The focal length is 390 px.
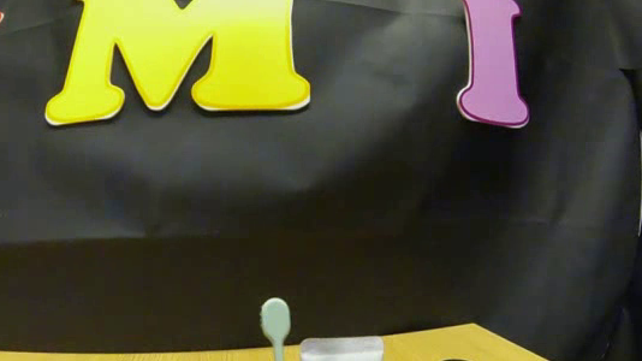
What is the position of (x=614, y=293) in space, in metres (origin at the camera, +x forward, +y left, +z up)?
(0.667, -0.686, -0.236)

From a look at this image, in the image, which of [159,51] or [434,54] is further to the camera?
[434,54]

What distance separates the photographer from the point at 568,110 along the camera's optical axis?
1.990 ft

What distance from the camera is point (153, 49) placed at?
43.7 centimetres

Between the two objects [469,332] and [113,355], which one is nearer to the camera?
[113,355]

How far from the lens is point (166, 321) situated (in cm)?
41.3

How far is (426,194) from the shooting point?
51.6 cm

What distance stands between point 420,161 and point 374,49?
190 millimetres

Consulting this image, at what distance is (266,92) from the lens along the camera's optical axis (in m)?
0.470

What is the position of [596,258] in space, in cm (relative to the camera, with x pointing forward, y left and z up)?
(63.6, -57.2, -13.7)

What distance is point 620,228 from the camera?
2.194 feet

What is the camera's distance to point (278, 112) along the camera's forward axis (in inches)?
18.76

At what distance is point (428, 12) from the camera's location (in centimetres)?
54.3

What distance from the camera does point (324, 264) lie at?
47.4 centimetres

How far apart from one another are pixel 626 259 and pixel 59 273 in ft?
3.550

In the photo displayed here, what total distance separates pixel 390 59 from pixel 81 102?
0.405 meters

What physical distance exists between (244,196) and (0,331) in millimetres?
390

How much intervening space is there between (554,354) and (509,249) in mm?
315

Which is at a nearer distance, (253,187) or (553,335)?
(253,187)

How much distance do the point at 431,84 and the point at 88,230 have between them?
496 mm

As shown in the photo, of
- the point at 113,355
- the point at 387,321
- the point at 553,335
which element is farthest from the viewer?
the point at 553,335

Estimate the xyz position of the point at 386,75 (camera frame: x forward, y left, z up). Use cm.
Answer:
(51.5, -8.8, 17.0)

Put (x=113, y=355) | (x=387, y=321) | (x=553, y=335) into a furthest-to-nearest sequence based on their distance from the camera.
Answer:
(x=553, y=335) > (x=387, y=321) > (x=113, y=355)
